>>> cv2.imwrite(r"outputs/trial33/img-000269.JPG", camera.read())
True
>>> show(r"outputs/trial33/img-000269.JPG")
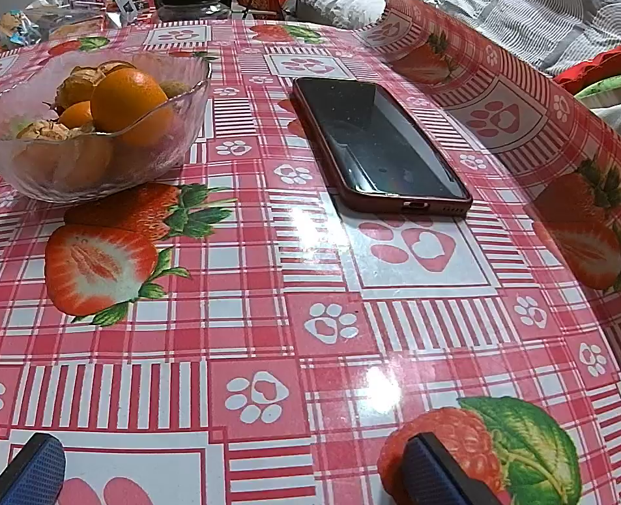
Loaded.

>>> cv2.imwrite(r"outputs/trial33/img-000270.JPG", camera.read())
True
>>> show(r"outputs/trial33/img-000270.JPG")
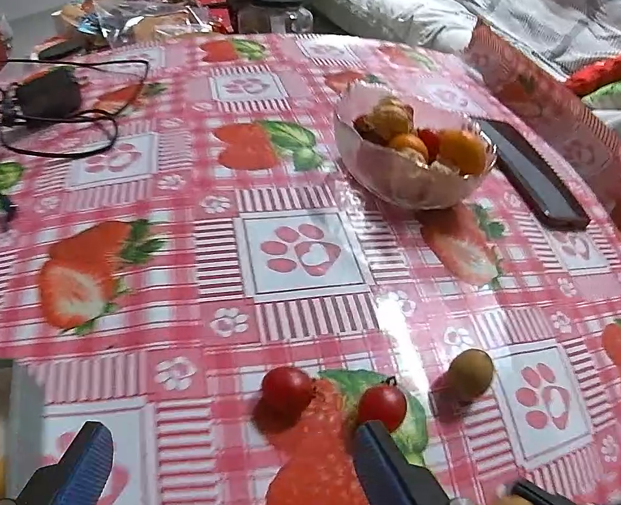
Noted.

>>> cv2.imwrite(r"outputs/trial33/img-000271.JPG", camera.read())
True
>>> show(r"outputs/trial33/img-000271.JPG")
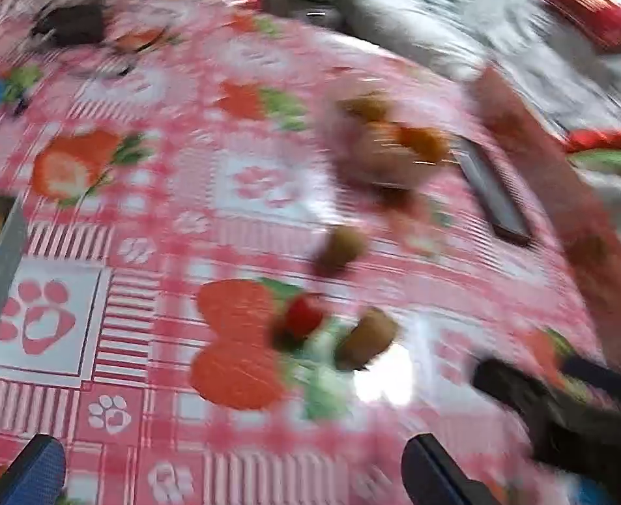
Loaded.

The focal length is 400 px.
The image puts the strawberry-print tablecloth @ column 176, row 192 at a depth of 0.24 metres.
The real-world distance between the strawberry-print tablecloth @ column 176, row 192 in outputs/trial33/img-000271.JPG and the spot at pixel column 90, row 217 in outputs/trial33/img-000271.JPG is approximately 0.06 metres.
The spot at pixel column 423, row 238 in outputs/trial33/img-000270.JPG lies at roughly 0.27 metres from the camera.
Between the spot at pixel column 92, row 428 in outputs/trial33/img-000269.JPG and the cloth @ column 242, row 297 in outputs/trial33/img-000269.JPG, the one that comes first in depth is the spot at pixel column 92, row 428 in outputs/trial33/img-000269.JPG.
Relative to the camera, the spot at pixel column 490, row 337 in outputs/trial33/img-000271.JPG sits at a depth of 0.27 metres.
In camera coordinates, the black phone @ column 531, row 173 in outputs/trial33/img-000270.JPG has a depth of 0.35 metres.
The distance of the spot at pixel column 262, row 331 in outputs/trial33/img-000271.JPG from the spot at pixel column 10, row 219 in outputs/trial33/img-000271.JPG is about 0.14 metres.
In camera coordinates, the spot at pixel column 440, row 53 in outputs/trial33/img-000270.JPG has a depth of 0.59 metres.
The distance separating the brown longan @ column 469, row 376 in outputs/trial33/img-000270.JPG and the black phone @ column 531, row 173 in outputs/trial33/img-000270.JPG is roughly 0.26 metres.
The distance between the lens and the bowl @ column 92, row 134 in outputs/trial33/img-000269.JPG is 0.14 metres.
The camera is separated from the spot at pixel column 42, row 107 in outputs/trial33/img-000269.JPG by 0.19 metres.
